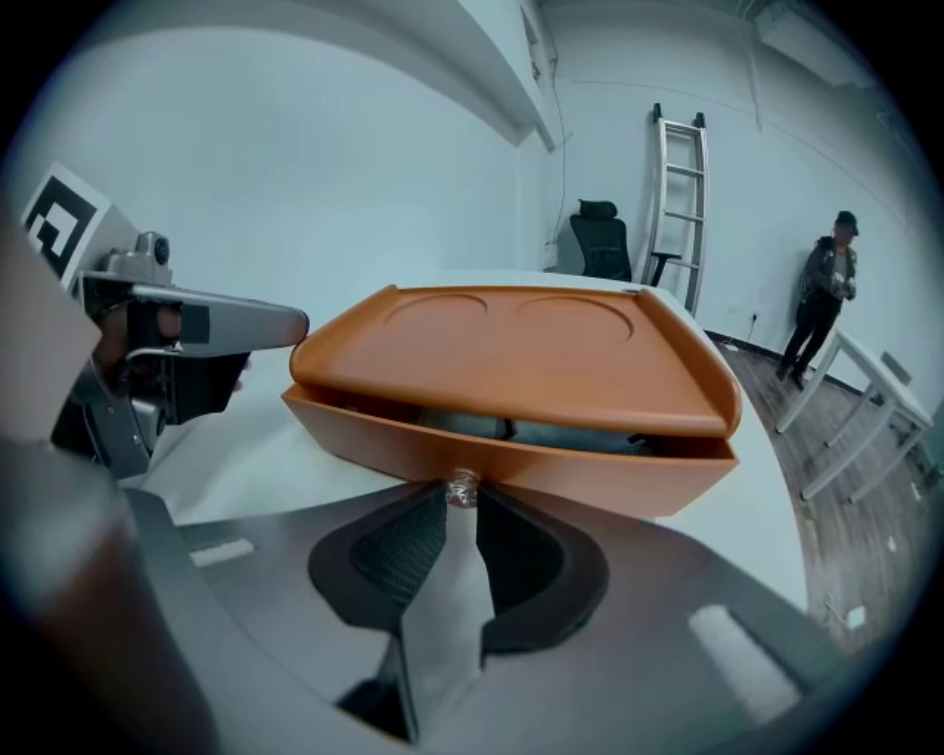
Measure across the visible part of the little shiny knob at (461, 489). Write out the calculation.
True size ≈ 1.9 cm
Opposite edges: (459, 506), (465, 469)
Apparent size = √((465 − 459)² + (506 − 469)²) = 37 px
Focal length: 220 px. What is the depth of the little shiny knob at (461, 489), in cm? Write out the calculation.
Depth = focal length × true size / apparent size = 220 × 1.9 / 37 = 11.3 cm
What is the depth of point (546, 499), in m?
0.079
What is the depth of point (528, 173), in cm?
110.9
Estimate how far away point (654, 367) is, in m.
0.104
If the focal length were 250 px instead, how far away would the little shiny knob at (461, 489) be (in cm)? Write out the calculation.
Depth = focal length × true size / apparent size = 250 × 1.9 / 37 = 12.8 cm
